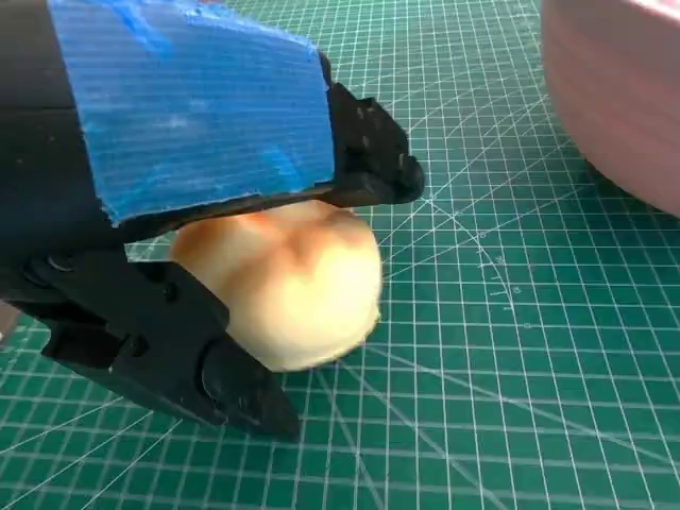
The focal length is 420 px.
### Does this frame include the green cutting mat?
yes

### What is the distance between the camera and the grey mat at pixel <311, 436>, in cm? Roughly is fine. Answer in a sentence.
I can't see the grey mat here.

